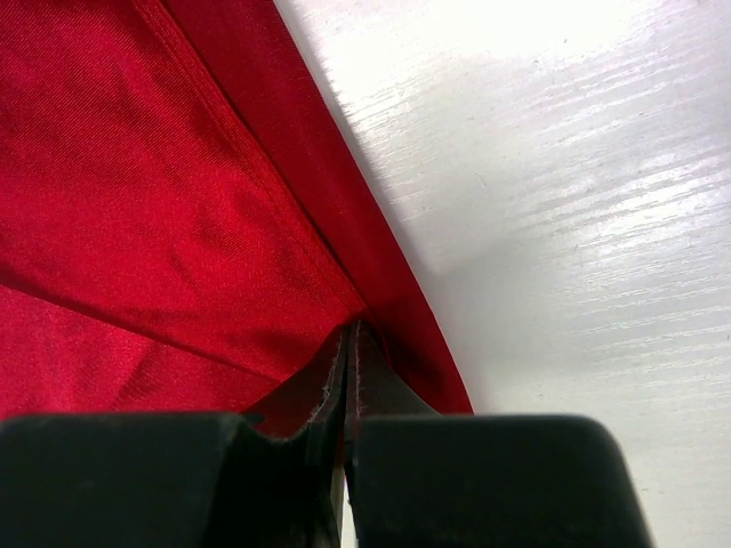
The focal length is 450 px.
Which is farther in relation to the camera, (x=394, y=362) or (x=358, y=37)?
(x=394, y=362)

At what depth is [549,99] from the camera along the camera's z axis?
11.4cm

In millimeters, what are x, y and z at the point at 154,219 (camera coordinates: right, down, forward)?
(-71, -19, 150)

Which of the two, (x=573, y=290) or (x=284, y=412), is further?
(x=573, y=290)

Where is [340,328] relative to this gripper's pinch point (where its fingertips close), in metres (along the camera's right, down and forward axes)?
(-0.003, -0.004, -0.010)

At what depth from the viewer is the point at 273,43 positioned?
119mm

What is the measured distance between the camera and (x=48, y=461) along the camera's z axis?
0.105ft

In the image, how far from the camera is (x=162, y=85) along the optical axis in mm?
130

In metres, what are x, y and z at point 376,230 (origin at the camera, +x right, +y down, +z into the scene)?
(0.003, -0.014, 0.134)

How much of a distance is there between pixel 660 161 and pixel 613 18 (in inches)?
1.44

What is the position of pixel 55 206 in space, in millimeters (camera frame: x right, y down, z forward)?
(-110, -25, 157)

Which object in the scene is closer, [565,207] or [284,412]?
[284,412]

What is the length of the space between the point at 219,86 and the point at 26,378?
16.8cm

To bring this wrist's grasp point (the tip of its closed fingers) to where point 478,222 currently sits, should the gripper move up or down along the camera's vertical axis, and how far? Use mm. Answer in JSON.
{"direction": "up", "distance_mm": 35}

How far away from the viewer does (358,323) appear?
0.471 feet

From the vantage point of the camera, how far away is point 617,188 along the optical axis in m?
0.12

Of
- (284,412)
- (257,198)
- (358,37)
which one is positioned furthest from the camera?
(257,198)

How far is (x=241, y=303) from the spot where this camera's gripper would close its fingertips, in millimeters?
40

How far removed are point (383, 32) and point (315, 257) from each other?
66 millimetres

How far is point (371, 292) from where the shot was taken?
142 millimetres

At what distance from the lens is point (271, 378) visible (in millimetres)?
168

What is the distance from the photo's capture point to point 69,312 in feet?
0.58

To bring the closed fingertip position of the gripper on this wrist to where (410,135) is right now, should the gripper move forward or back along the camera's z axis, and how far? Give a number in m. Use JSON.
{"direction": "back", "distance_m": 0.024}

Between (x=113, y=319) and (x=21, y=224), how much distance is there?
0.05m

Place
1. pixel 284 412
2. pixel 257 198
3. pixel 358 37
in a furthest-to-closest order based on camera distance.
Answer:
pixel 257 198, pixel 358 37, pixel 284 412

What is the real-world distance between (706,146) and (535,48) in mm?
49

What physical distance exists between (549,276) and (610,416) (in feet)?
0.17
